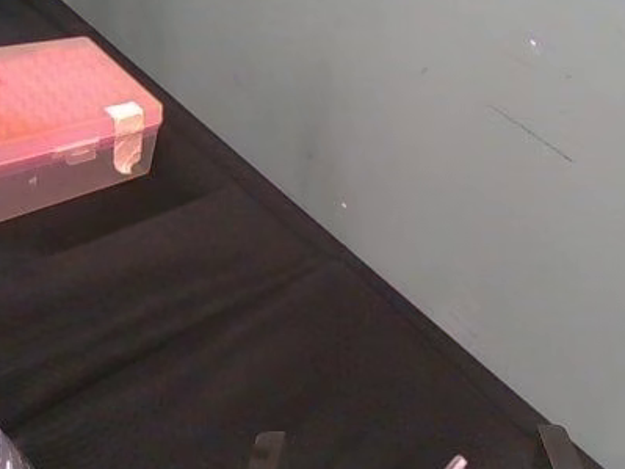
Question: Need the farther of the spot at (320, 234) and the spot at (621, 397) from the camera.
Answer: the spot at (621, 397)

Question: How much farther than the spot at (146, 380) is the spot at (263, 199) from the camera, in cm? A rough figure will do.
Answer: 12 centimeters

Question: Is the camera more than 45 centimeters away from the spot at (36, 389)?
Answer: no

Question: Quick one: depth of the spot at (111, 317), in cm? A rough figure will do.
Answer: 34 centimeters

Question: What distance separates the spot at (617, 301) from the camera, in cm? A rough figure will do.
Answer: 68 centimeters

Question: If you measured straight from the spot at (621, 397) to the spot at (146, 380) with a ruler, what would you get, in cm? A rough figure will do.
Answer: 64 centimeters

